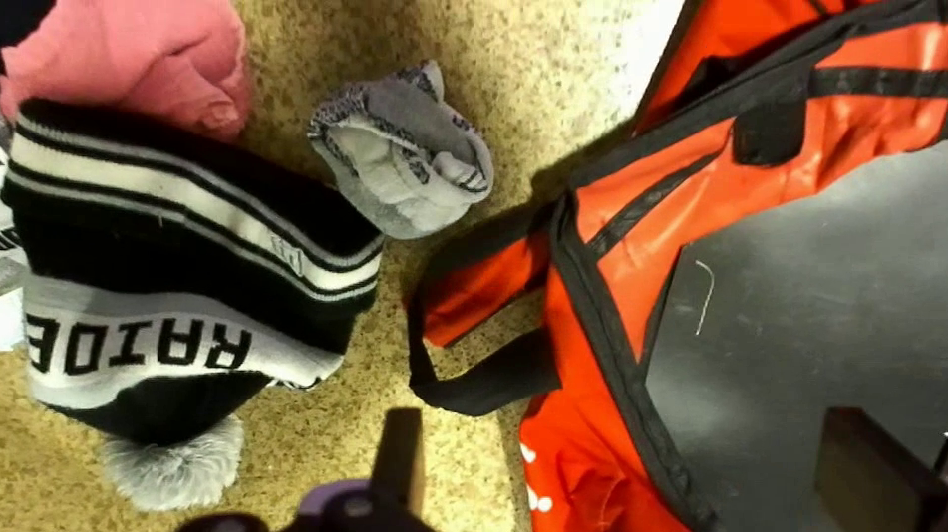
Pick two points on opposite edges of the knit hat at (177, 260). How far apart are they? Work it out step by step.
Real size ≈ 20.1 cm
Opposite edges: (107, 470), (218, 142)
Size in pixels = √((218 − 107)² + (470 − 142)²) = 346 px
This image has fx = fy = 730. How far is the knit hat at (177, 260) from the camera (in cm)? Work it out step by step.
Depth = focal length × real size ÷ size in pixels = 730 × 20.1 ÷ 346 = 42.4 cm
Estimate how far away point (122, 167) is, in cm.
37.6
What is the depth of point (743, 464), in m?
0.493
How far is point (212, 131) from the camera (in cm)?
42.5
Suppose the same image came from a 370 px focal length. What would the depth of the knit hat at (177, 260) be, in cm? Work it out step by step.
Depth = focal length × real size ÷ size in pixels = 370 × 20.1 ÷ 346 = 21.5 cm
